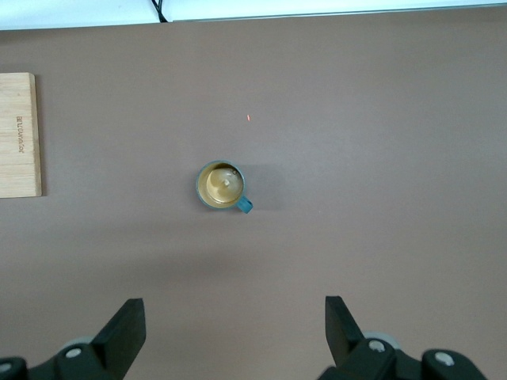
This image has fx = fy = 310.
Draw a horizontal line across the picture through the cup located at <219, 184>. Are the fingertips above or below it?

below

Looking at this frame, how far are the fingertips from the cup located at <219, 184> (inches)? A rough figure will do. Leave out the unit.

18

